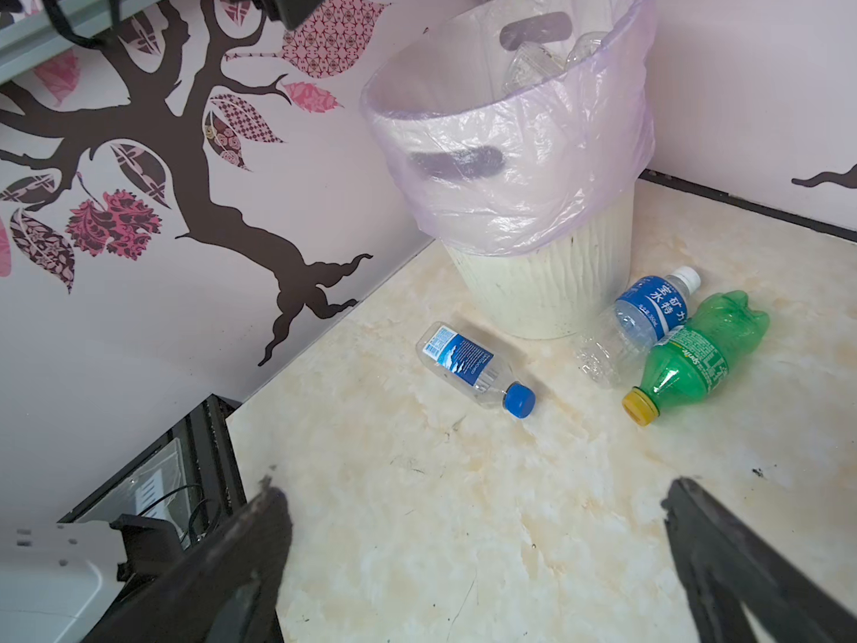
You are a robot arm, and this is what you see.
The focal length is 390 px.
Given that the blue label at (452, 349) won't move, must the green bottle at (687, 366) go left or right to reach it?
Left.
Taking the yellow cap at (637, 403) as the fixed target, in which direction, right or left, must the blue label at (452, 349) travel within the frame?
Right.
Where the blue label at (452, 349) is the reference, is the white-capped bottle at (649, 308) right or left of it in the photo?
Right.
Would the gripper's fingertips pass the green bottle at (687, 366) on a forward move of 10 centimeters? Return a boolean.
False
